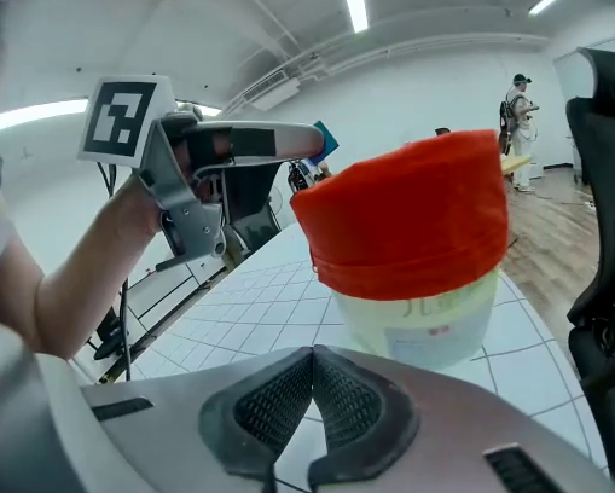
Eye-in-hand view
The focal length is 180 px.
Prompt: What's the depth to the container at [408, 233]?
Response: 8.5 centimetres

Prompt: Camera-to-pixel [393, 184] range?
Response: 7.9 centimetres

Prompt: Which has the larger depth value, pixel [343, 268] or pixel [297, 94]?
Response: pixel [297, 94]

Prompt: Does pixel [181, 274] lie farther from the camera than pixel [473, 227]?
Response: yes

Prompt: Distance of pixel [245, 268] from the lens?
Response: 71.4 centimetres

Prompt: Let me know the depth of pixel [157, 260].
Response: 255.5 centimetres

